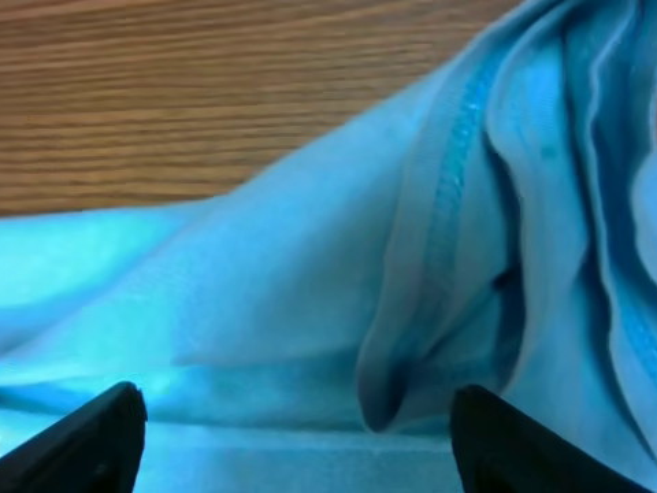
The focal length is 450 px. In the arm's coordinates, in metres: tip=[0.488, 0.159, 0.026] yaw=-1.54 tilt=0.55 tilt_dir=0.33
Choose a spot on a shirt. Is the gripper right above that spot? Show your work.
Shirt: pixel (411, 274)
Going straight down, the gripper lands at: (314, 381)
Error right in the picture ≈ 0.027 m
Error up in the picture ≈ 0.029 m
Picture right, in the arm's axes = (cos(yaw), sin(yaw)) = (cos(-1.54), sin(-1.54)) = (0.031, -1.000)
Picture up, in the arm's axes = (-sin(yaw), cos(yaw)) = (1.000, 0.031)
Move = error right × picture right + error up × picture up = 0.027 × (0.031, -1.000) + 0.029 × (1.000, 0.031) = (0.030, -0.026) m
New position = tip + move = (0.488, 0.159) + (0.030, -0.026) = (0.518, 0.133) m
Length of the move = √(0.030² + (-0.026)²) = 0.040 m
Lined up (within 0.02 m)? 0.040 ≥ 0.02, so no
